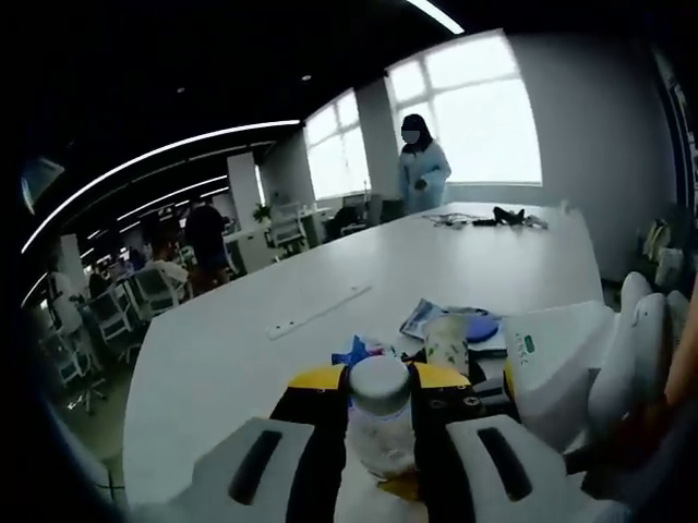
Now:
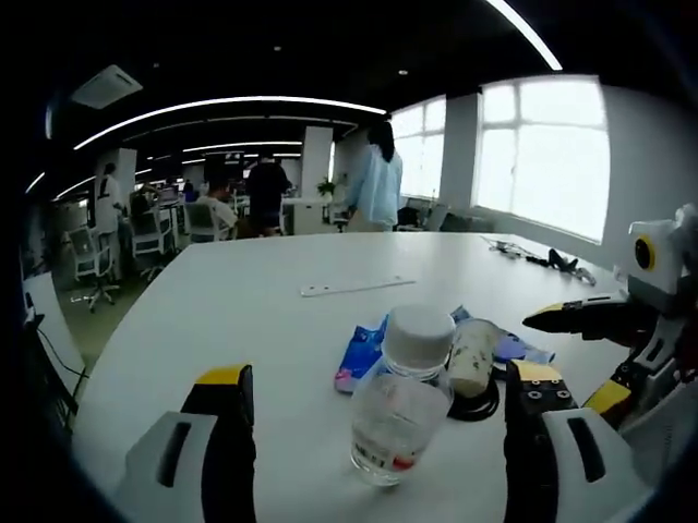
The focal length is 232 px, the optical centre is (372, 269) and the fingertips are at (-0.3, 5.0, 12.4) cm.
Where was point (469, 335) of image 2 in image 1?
[436, 333]
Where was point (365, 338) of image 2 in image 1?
[344, 362]
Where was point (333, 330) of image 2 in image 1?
[312, 364]
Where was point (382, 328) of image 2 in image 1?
[354, 350]
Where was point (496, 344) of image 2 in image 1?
[466, 329]
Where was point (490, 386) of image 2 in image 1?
[472, 370]
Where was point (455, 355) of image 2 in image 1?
[429, 355]
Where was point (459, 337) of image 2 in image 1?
[428, 336]
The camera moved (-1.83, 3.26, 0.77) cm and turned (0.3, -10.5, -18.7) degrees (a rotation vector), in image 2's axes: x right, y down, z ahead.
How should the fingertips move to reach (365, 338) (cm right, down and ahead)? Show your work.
Same point in image 1: (344, 362)
Lens distortion: too large to triangulate
Estimated depth ≈ 34.0 cm
Right of the camera ≈ -1.0 cm
Down from the camera ≈ 10.5 cm
From the fingertips = (right, down, depth) - fingertips = (-1.0, 10.5, 34.0) - (-0.3, 5.0, 12.4) = (-0.7, 5.5, 21.6) cm
Is that point where the fingertips would close? no
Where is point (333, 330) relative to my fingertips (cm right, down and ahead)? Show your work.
Same point in image 1: (312, 364)
Lens distortion: too large to triangulate
Estimated depth ≈ 37.4 cm
Right of the camera ≈ -6.5 cm
Down from the camera ≈ 10.3 cm
From the fingertips = (right, down, depth) - fingertips = (-6.5, 10.3, 37.4) - (-0.3, 5.0, 12.4) = (-6.2, 5.3, 25.0) cm
Is that point where the fingertips would close? no
